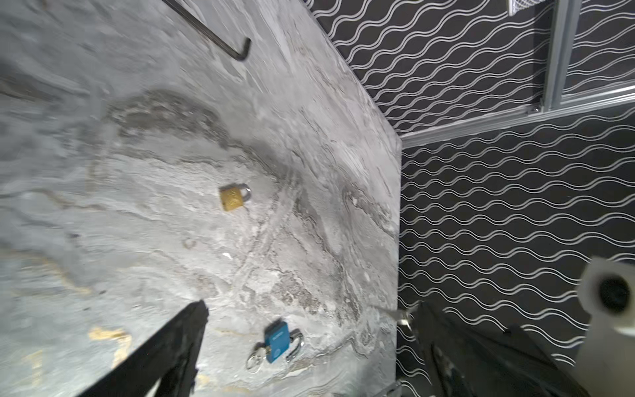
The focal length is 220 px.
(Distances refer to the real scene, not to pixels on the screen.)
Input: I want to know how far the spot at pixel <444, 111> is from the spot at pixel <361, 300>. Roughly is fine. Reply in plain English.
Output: They're about 603 millimeters apart.
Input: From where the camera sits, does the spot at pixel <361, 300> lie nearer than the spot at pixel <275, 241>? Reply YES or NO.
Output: NO
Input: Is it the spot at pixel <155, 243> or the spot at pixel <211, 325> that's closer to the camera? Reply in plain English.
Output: The spot at pixel <155, 243>.
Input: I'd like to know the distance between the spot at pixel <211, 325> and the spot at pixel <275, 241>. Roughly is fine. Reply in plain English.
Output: ~127 millimeters
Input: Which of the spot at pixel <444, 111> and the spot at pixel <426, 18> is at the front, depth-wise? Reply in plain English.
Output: Closer: the spot at pixel <426, 18>
